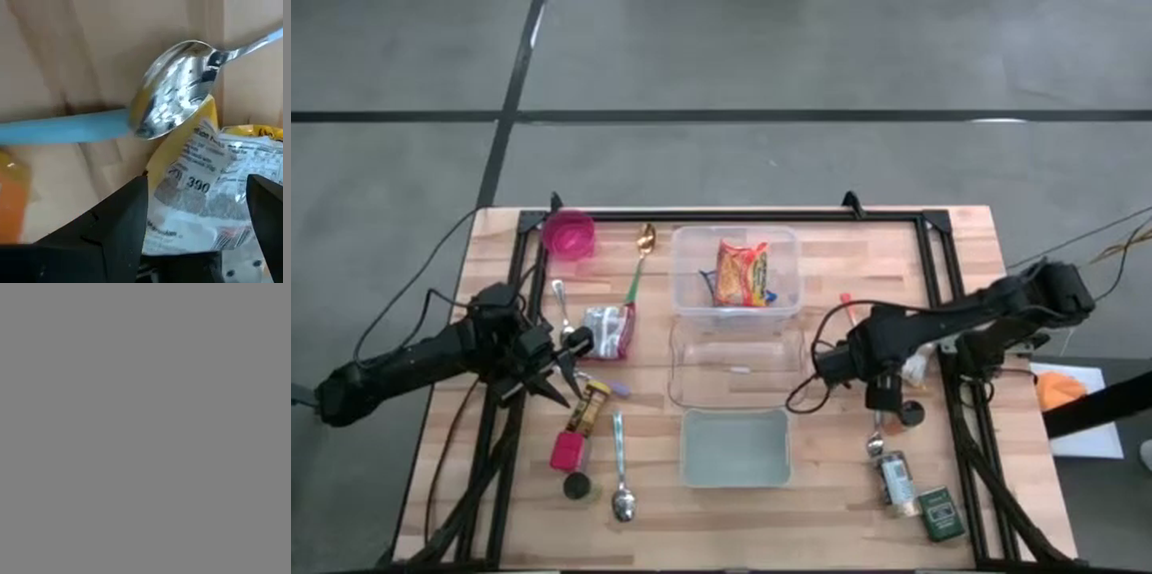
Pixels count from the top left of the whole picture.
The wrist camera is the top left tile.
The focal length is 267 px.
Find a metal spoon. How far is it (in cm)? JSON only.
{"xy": [175, 85], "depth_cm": 13.7}
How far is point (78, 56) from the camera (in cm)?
13.3
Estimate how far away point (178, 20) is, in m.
0.136
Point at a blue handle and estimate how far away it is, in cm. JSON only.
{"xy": [41, 128], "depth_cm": 14.1}
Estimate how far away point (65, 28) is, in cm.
12.5
